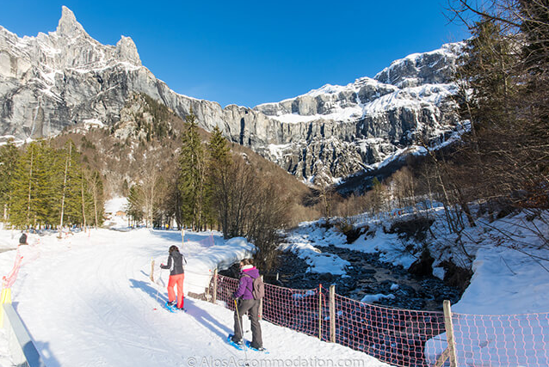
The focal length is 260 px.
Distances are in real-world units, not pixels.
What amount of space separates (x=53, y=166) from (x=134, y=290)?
30.3 m

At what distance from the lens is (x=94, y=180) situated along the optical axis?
42.3 meters

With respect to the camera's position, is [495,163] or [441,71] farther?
[441,71]

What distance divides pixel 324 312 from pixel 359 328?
6.17ft

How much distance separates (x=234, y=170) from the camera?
24.2m

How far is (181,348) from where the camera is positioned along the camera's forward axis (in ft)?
17.2

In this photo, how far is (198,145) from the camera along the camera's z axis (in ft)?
109

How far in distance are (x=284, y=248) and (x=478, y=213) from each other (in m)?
19.7

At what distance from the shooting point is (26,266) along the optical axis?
11876mm

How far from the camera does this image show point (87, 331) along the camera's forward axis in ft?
19.2

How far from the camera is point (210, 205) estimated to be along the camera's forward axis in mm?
32392

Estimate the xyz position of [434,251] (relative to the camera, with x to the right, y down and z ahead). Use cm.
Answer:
(1156, 493, 1893)

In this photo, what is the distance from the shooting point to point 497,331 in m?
6.19

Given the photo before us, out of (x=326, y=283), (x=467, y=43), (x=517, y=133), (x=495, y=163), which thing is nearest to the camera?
(x=517, y=133)

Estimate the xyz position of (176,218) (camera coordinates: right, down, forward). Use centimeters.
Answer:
(-1561, 565, 4194)

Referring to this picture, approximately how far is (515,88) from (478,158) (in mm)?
2606

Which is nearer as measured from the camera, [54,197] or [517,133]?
[517,133]

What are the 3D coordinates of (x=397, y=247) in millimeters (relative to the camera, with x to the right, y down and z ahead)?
(12629, 6565, 26935)

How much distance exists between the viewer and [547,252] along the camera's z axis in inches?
356

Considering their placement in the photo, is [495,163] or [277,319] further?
[277,319]

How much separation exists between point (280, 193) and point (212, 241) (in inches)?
368

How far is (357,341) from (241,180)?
17.3 metres

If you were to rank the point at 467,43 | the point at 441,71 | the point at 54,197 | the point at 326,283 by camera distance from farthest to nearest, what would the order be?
the point at 54,197 > the point at 326,283 > the point at 441,71 > the point at 467,43
